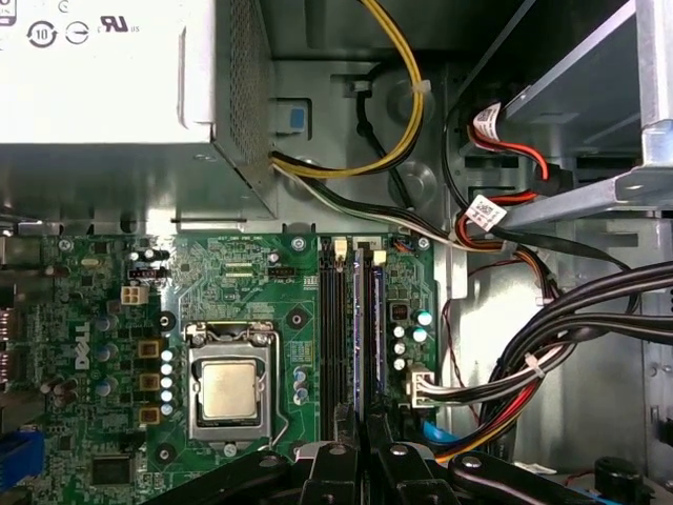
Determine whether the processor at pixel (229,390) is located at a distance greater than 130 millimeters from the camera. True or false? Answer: true
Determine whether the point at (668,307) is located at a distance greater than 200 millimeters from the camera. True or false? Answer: true
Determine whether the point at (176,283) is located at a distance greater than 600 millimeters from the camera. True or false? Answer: false
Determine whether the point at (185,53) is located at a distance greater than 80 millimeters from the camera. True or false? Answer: true
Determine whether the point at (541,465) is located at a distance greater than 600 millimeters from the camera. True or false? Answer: false
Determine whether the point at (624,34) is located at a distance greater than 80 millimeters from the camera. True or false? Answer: true
